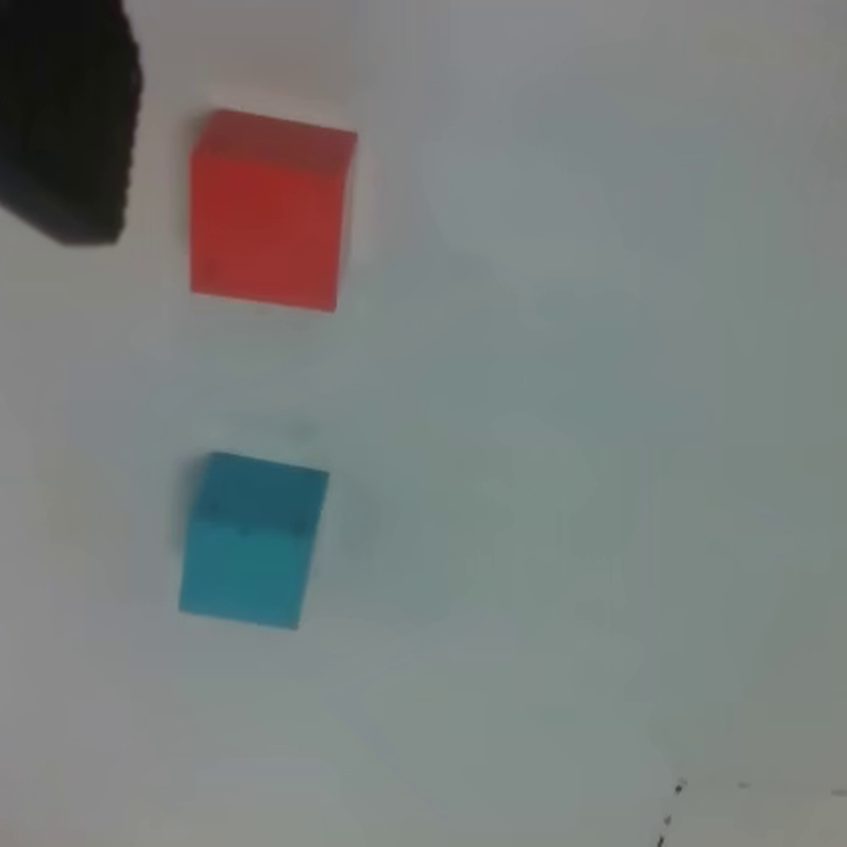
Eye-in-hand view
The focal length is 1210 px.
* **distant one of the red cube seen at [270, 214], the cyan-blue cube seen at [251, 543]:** The cyan-blue cube
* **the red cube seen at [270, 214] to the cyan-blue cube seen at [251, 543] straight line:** 4 inches
